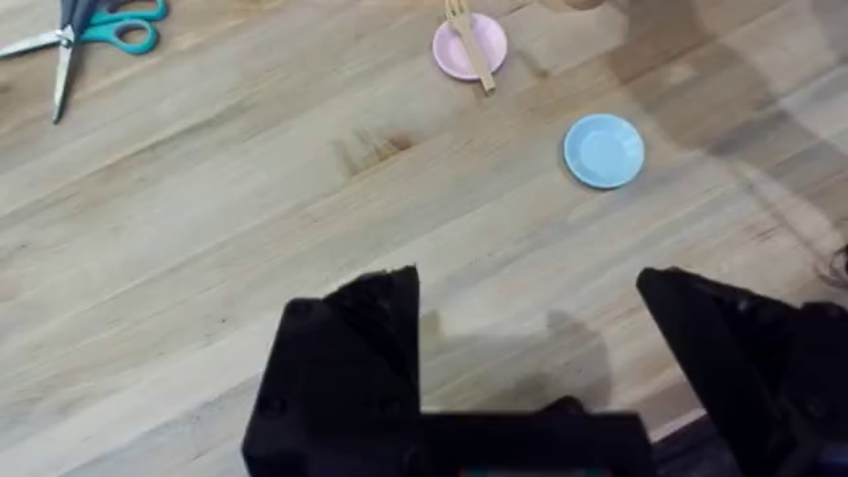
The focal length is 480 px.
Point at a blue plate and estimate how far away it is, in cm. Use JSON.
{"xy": [602, 145], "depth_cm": 49.2}
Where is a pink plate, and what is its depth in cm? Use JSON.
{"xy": [448, 48], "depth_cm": 52.4}
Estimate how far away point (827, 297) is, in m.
0.45
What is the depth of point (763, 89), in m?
0.50
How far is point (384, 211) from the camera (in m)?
0.49
